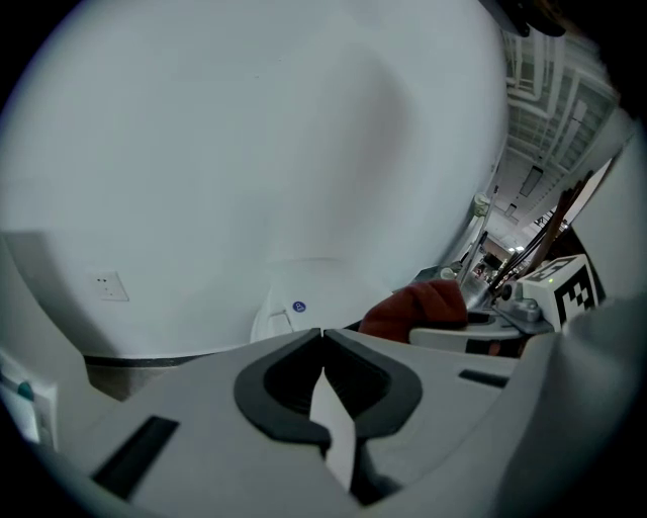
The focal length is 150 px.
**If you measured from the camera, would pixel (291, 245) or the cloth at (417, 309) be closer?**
The cloth at (417, 309).

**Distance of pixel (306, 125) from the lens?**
About 21.2 cm.

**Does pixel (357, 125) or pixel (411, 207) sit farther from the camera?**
Pixel (411, 207).

